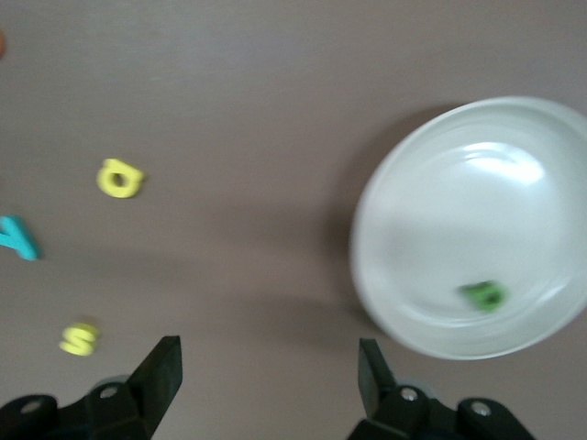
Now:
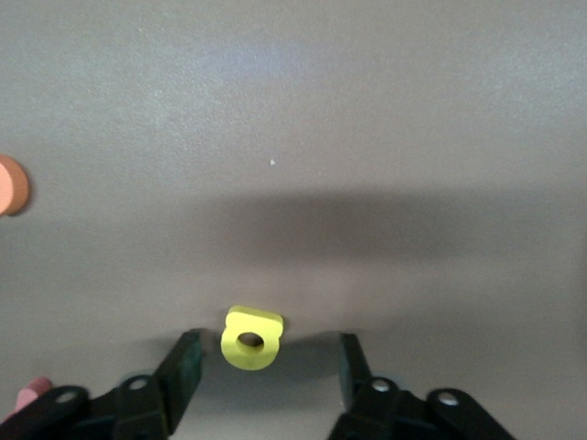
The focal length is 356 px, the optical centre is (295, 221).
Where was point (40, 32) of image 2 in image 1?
out of view
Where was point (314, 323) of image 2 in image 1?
[161, 182]
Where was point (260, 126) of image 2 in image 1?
[153, 54]
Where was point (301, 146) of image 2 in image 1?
[174, 73]
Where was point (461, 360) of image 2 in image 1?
[244, 229]
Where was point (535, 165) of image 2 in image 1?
[307, 124]
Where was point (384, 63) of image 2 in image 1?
[232, 39]
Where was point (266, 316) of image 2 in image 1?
[132, 168]
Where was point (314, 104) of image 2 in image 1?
[187, 50]
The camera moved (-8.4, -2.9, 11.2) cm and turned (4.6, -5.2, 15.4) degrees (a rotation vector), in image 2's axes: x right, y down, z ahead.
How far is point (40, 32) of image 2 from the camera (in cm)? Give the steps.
Same point in image 1: out of view, so can't triangulate
Depth ≈ 13.5 cm
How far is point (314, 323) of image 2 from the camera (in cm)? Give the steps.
Same point in image 1: (161, 182)
Lens distortion: small
Without the rotation = (161, 182) rotated by (-4.6, 5.2, -15.4) degrees = (195, 243)
Parallax in x = 195 − 314 = -119 px
Pixels from centre = 195 − 295 = -100 px
Depth = (focal length × move right − pixels from centre × move ahead) / parallax = (356 × (-8.4) − (-100) × 11.2) / (-119) = (-2990.4 − (-1120)) / (-119) = -1870.4 / (-119) = 15.7 cm
